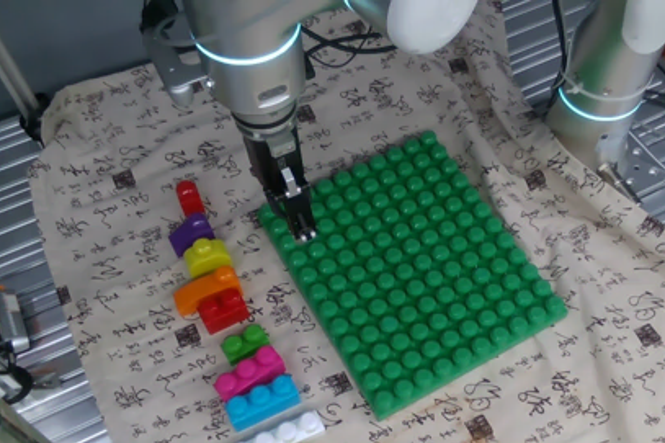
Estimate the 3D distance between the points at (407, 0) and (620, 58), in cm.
46.5
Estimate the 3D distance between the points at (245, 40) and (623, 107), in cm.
60.3
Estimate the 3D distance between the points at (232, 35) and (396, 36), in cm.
14.2
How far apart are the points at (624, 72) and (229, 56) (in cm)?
55.8
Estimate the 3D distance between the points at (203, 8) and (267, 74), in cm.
8.7
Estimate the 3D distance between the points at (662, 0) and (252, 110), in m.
0.50
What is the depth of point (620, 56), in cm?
97.2
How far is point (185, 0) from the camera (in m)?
0.64
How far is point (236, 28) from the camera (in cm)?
64.2
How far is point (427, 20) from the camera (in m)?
0.62
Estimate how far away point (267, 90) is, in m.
0.72
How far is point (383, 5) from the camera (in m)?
0.62
